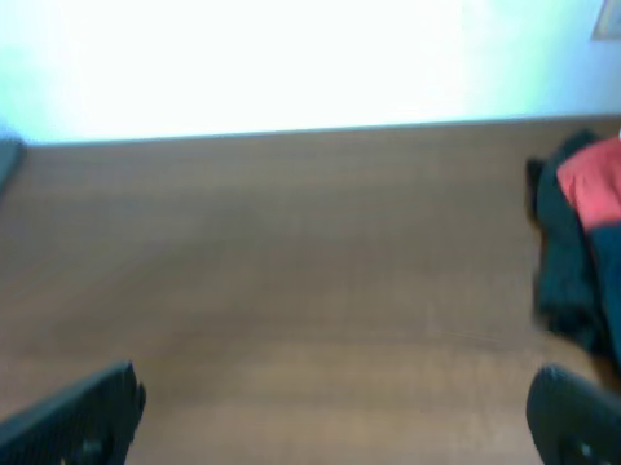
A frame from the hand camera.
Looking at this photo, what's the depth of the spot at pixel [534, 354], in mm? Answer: roughly 421 mm
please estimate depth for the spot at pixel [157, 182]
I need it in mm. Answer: roughly 695 mm
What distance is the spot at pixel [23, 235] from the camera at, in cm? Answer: roughly 64.7 cm
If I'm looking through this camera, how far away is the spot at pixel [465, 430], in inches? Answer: roughly 15.1 in
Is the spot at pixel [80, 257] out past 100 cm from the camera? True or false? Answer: false
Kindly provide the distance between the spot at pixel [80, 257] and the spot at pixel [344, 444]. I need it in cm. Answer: roughly 44.2 cm
